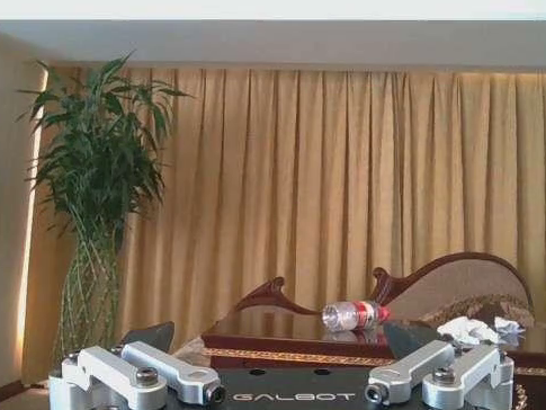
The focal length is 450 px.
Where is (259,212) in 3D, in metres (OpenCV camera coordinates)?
(-0.094, 0.052, 3.032)

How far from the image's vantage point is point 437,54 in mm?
2737

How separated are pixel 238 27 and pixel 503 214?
81.65 inches

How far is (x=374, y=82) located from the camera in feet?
10.256

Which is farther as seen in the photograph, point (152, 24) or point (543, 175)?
point (543, 175)

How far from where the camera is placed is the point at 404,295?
2.400 metres

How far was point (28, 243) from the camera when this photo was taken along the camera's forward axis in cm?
301.4

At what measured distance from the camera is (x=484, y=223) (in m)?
2.999

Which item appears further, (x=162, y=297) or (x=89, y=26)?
(x=162, y=297)

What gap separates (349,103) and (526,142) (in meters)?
1.215

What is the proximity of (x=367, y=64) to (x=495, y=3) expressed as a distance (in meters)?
0.855

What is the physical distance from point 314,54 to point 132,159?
4.332 ft

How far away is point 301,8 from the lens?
2.370 m

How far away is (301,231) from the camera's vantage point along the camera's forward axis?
3001 mm

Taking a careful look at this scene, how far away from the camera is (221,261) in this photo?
2.998 metres

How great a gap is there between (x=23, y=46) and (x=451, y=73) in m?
2.846

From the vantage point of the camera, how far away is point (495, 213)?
2997 millimetres

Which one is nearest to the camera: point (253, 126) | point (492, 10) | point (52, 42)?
point (492, 10)

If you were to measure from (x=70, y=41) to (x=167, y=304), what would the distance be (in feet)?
5.806

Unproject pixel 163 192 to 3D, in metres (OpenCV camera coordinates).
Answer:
(-0.751, -0.087, 3.028)

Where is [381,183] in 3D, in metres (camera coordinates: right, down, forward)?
(0.717, -0.143, 2.989)

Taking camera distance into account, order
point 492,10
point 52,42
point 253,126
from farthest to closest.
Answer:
1. point 253,126
2. point 52,42
3. point 492,10

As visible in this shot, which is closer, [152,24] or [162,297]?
[152,24]
